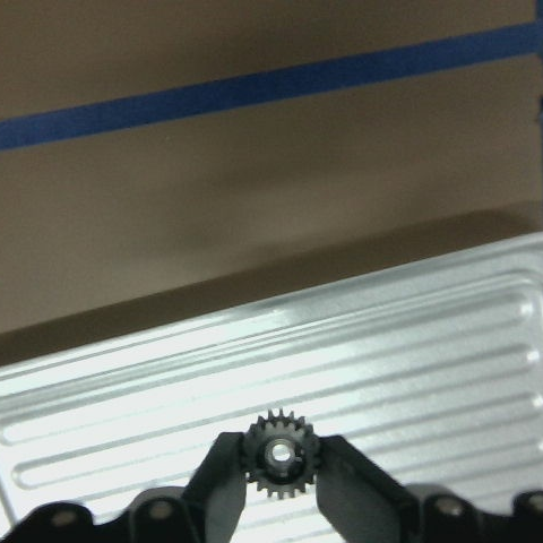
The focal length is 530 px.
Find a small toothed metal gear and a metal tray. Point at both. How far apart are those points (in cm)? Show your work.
Small toothed metal gear: pixel (279, 441), depth ≈ 13.9 cm
Metal tray: pixel (450, 364), depth ≈ 19.8 cm
Gap in the image plane ≈ 6.9 cm
Depth gap = 19.8 − 13.9 = 5.9 cm
Distance = √(gap in the image plane² + depth gap²) = √(6.9² + 5.9²) = 9.1 cm
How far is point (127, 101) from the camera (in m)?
0.180
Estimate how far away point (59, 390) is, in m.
0.199
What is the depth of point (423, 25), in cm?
17.5
